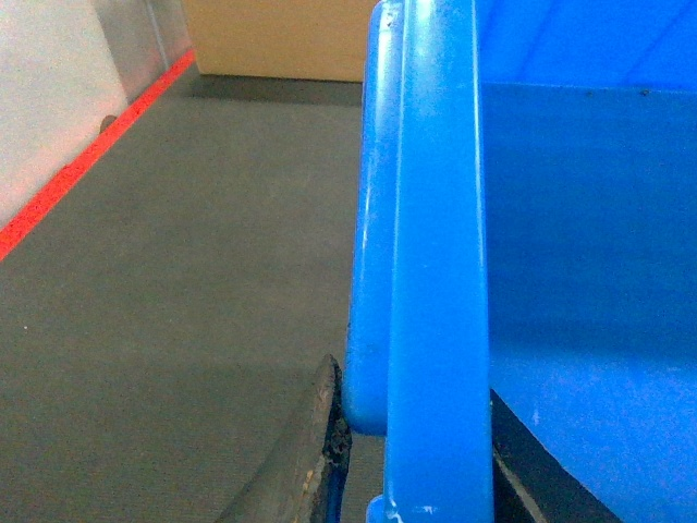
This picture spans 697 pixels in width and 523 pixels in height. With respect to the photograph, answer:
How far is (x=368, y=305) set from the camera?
0.244 ft

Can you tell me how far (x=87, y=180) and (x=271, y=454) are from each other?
2.472ft

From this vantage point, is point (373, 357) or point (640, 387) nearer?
point (373, 357)

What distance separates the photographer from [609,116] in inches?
10.05

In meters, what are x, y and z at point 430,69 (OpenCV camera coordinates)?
(0.013, -0.038, 0.081)

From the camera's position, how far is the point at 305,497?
63mm

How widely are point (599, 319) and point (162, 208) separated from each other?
579 mm

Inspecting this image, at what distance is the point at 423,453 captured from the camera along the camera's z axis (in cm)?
6.3

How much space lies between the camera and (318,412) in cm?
7.9

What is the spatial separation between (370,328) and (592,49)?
23.3 cm

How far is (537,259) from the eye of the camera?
246mm

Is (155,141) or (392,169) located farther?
(155,141)

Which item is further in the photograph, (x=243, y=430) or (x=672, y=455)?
(x=243, y=430)

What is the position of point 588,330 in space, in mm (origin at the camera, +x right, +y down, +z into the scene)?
(123, 31, 234)

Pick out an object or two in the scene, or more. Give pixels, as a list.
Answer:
- cardboard carton [273,37]

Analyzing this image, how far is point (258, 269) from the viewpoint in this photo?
52.9 cm

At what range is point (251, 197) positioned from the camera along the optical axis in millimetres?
648

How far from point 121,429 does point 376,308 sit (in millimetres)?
387
